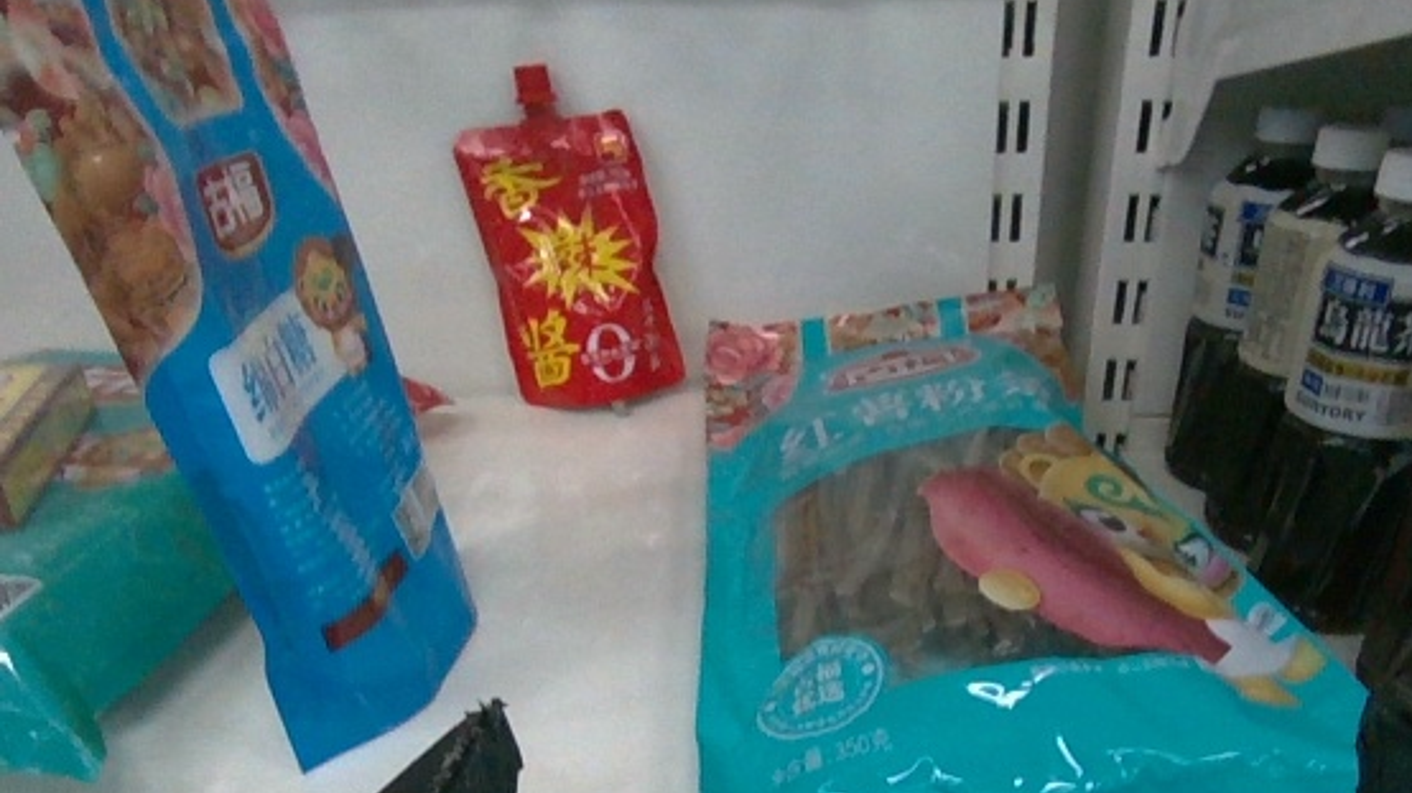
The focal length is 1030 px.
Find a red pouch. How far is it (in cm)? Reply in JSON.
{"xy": [556, 192], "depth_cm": 53.4}
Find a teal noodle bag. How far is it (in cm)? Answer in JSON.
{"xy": [977, 648], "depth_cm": 31.1}
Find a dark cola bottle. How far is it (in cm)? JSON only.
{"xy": [1395, 279], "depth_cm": 39.0}
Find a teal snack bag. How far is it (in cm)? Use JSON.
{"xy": [156, 121], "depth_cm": 25.6}
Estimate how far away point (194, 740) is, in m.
0.34
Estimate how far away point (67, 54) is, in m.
0.23
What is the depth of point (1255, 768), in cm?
28.0
